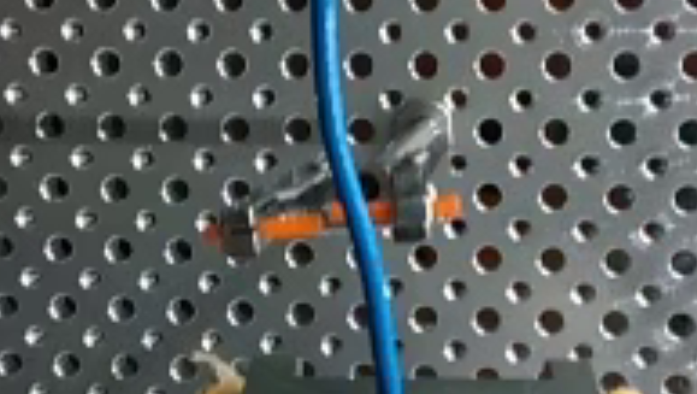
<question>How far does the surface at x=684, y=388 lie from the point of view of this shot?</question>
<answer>About 33.1 cm</answer>
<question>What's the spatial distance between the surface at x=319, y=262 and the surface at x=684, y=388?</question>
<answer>About 12.0 cm</answer>
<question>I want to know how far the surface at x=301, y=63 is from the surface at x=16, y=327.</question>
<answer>About 12.8 cm</answer>
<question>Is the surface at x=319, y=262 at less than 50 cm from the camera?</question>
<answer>Yes</answer>
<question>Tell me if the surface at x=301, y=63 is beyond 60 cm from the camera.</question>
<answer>No</answer>
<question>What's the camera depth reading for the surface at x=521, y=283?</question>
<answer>About 33.4 cm</answer>
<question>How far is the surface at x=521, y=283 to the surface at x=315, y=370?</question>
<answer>About 7.1 cm</answer>
